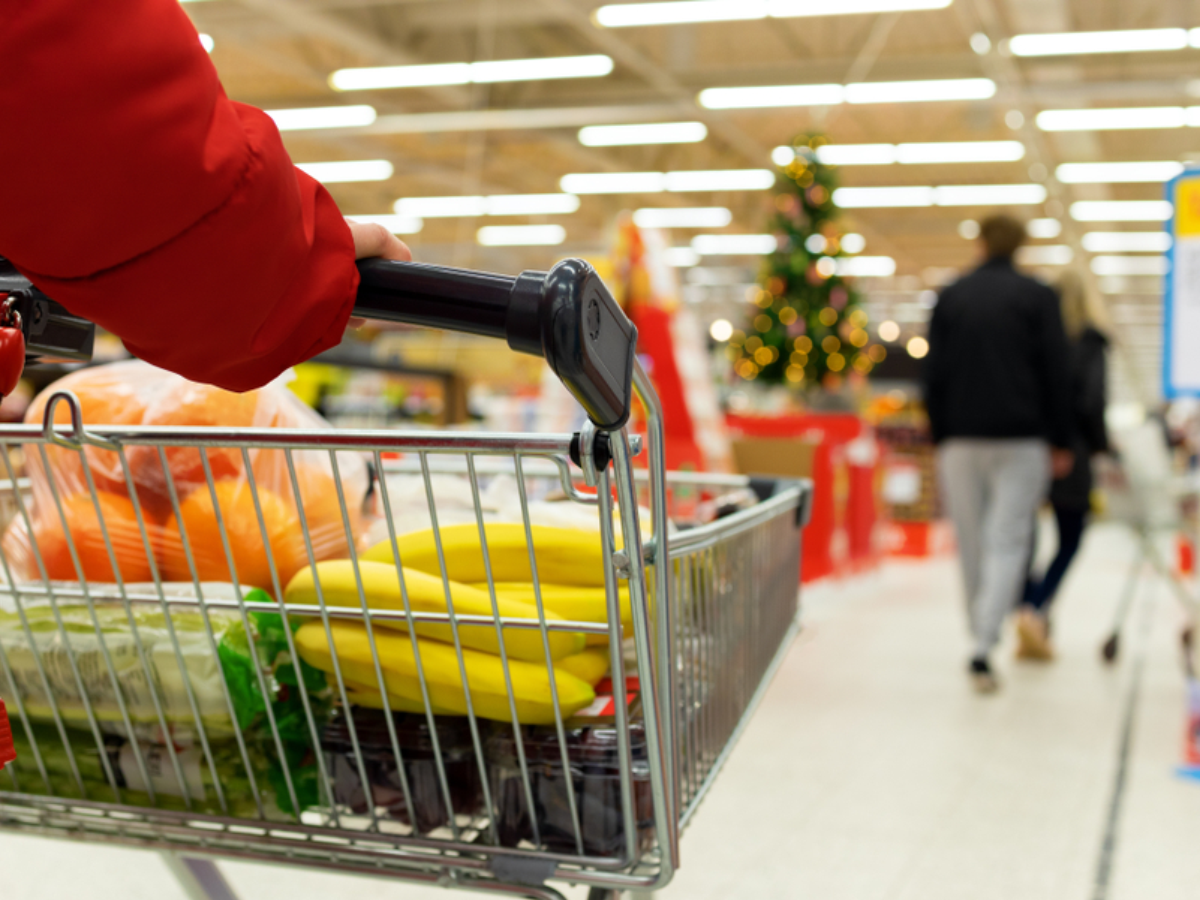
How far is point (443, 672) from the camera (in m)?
0.957
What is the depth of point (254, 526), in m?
1.068
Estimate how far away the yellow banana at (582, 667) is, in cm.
97.4
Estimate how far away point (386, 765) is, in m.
0.992
